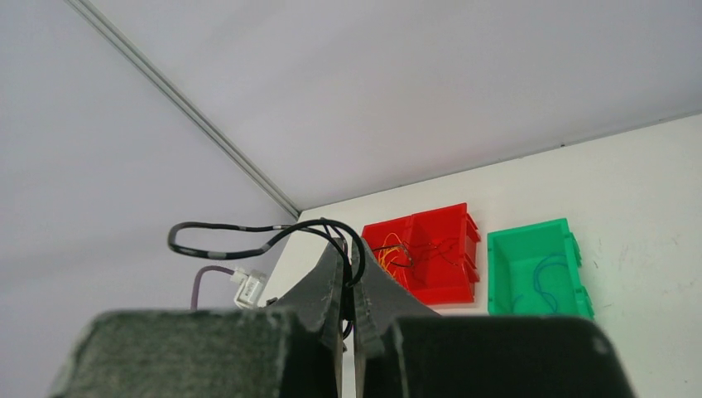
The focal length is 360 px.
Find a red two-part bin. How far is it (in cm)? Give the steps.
Pixel: (437, 236)
Edge pixels: (416, 213), (436, 304)
Span in pixels = sqrt((436 - 416)**2 + (304 - 213)**2) = 93 px
True span ~ 18.4 cm
Depth = focal length * true span / span in pixels = 360 * 18.4 / 93 = 71.2 cm
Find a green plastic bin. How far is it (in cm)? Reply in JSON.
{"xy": [535, 286], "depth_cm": 56.7}
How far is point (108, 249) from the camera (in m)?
0.790
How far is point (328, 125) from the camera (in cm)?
89.9
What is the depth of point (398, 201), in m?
0.927
